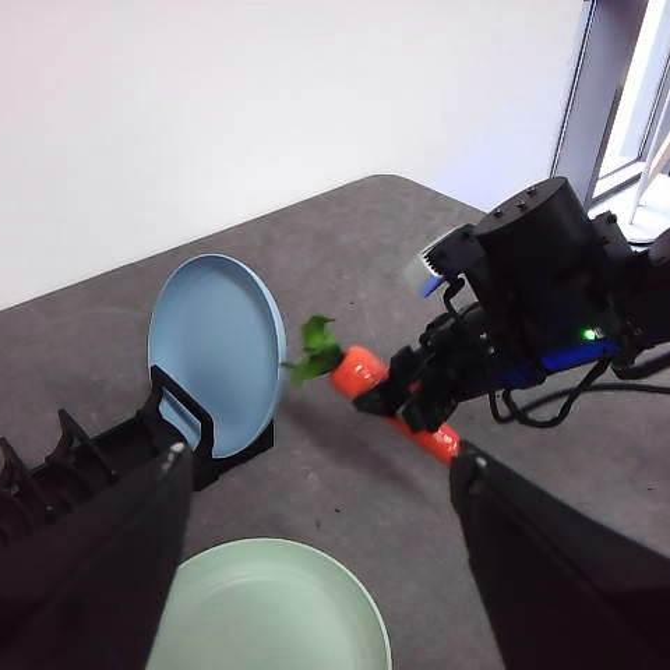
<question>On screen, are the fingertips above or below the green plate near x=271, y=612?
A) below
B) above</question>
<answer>B) above</answer>
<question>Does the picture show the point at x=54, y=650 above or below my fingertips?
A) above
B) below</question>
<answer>B) below</answer>
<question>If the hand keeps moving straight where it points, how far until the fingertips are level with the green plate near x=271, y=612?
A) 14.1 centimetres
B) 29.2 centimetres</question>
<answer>B) 29.2 centimetres</answer>
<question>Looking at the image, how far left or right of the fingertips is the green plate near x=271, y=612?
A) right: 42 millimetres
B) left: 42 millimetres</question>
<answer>B) left: 42 millimetres</answer>
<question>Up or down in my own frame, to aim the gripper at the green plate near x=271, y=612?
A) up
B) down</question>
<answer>B) down</answer>
